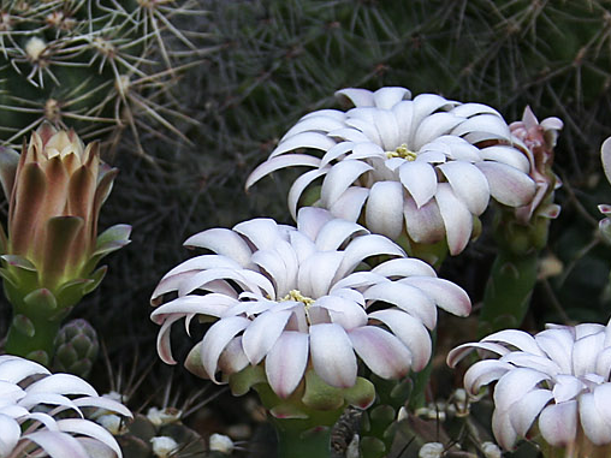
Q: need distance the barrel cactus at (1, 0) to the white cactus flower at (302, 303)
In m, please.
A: 0.104
